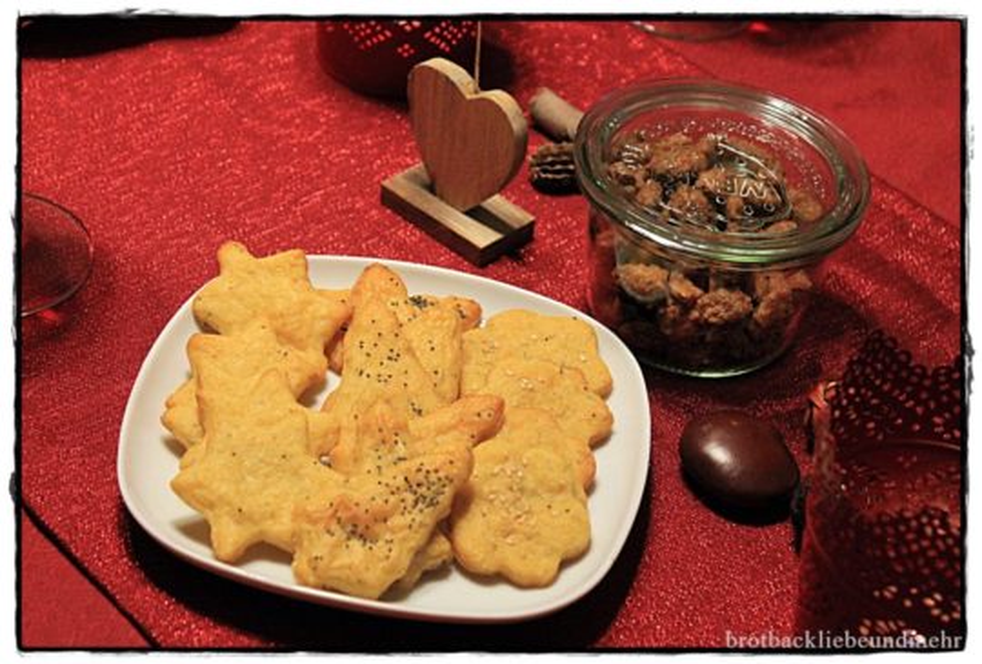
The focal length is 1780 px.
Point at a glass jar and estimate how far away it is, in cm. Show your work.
Location: (710, 221)
Opposite edges: (688, 373), (731, 86)
Size in pixels = √((731 − 688)² + (373 − 86)²) = 290 px
True size ≈ 11.9 cm
Depth = focal length × true size / size in pixels = 1780 × 11.9 / 290 = 73.0 cm
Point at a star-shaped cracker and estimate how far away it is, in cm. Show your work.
Location: (251, 462)
Opposite edges: (224, 337), (259, 541)
Size in pixels = √((259 − 224)² + (541 − 337)²) = 207 px
True size ≈ 7.3 cm
Depth = focal length × true size / size in pixels = 1780 × 7.3 / 207 = 62.8 cm
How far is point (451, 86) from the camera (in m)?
0.76
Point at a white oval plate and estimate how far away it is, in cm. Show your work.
Location: (437, 588)
Opposite edges: (120, 453), (644, 479)
Size in pixels = √((644 − 120)² + (479 − 453)²) = 525 px
True size ≈ 19.3 cm
Depth = focal length × true size / size in pixels = 1780 × 19.3 / 525 = 65.4 cm
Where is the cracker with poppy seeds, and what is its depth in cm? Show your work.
Location: (391, 499)
Opposite edges: (319, 586), (479, 397)
Size in pixels = √((479 − 319)² + (586 − 397)²) = 248 px
True size ≈ 8.6 cm
Depth = focal length × true size / size in pixels = 1780 × 8.6 / 248 = 61.7 cm
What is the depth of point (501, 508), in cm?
63.5
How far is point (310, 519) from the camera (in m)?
0.61
